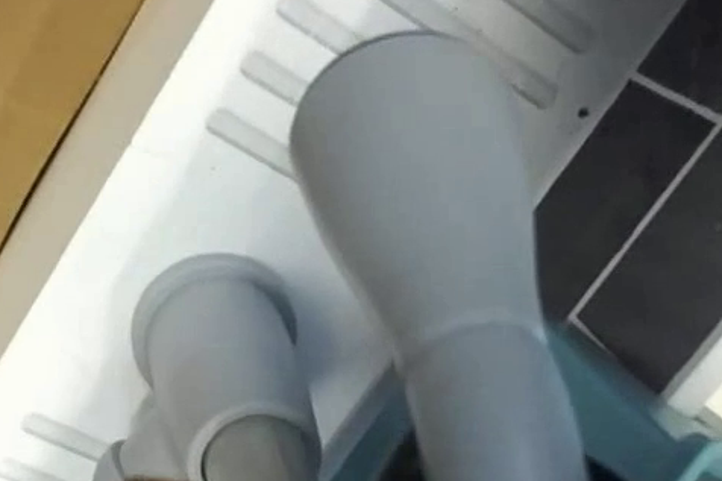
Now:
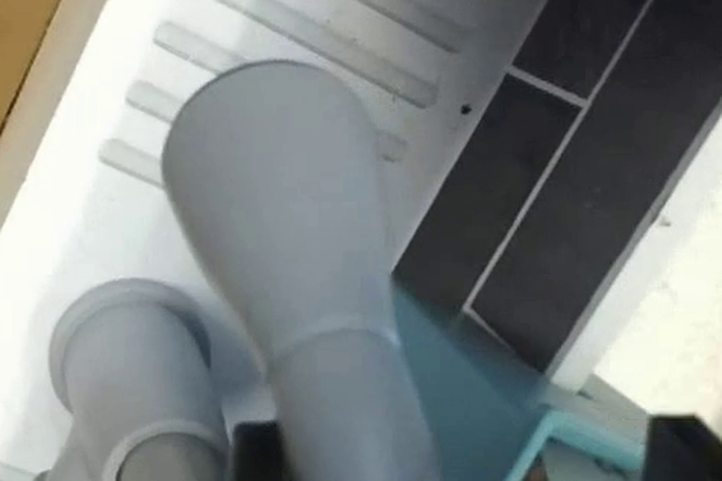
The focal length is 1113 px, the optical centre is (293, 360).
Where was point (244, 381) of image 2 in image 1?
[327, 369]
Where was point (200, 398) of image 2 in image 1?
[291, 382]
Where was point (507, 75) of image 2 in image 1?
[630, 81]
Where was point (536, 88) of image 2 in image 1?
[663, 98]
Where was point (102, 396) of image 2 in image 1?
[190, 371]
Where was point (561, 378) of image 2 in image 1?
[678, 401]
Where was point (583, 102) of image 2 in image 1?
[718, 117]
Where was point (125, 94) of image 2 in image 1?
[239, 63]
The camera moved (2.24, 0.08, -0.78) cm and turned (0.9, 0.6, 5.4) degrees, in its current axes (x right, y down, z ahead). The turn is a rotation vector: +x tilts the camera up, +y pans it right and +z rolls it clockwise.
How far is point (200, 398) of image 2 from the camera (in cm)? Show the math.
Same point in image 1: (291, 382)
Lens distortion: small
Without the rotation = (291, 382) rotated by (-0.9, -0.6, -5.4) degrees = (282, 400)
Disparity in x = 282 - 200 = 82 px
Pixels from centre = 282 - 293 = -11 px
Depth = (focal length * move right - pixels from centre * move ahead) / disparity = (1113 * 2.24 - (-11) * (-0.78)) / 82 = (2493.12 - 8.58) / 82 = 2484.54 / 82 = 30.3 cm
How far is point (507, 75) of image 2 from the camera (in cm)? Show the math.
Same point in image 1: (630, 81)
Lens distortion: small
Without the rotation = (630, 81) rotated by (-0.9, -0.6, -5.4) degrees = (589, 71)
Disparity in x = 589 - 507 = 82 px
Pixels from centre = 589 - 293 = 296 px
Depth = (focal length * move right - pixels from centre * move ahead) / disparity = (1113 * 2.24 - 296 * (-0.78)) / 82 = (2493.12 - (-230.88)) / 82 = 2724 / 82 = 33.2 cm
